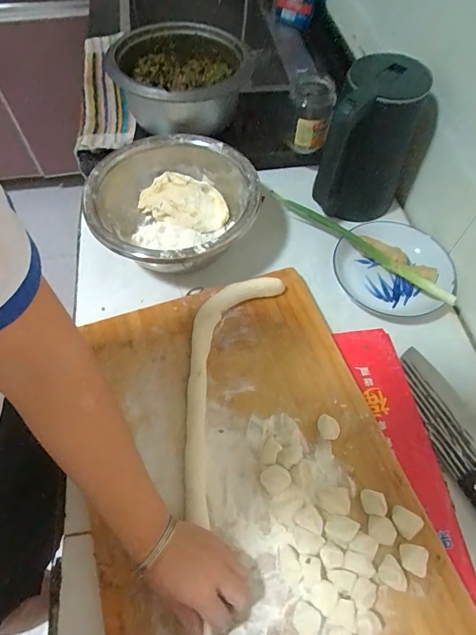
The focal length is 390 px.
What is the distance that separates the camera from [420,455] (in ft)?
1.66

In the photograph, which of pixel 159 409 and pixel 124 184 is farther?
pixel 124 184

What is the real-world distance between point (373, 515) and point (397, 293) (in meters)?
0.34

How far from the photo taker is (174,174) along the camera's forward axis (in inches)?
28.04

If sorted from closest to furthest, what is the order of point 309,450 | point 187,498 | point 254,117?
point 187,498
point 309,450
point 254,117

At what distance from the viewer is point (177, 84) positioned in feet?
2.45

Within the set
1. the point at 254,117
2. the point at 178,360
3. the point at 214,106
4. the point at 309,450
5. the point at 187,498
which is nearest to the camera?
the point at 187,498

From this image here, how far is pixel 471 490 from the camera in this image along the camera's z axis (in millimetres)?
478

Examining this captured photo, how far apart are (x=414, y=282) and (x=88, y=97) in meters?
0.74

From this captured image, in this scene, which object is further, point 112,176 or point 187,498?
point 112,176

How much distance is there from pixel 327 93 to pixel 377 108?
0.456 ft

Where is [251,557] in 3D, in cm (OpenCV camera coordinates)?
(1.5, 26.7, 43.1)

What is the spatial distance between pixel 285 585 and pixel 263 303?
35.8cm

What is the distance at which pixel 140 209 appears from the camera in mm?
721

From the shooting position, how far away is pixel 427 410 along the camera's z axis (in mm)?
537

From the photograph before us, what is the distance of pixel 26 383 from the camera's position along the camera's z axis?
309mm

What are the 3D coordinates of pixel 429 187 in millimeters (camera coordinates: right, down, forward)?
(344, -234, 696)

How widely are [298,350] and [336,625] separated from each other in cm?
31.1

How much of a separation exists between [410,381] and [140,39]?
835 millimetres

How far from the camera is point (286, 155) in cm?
77.5

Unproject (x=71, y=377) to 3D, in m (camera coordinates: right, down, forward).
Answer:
(-0.132, 0.048, 0.308)

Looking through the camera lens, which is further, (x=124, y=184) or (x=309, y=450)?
(x=124, y=184)

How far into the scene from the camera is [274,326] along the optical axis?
579 mm
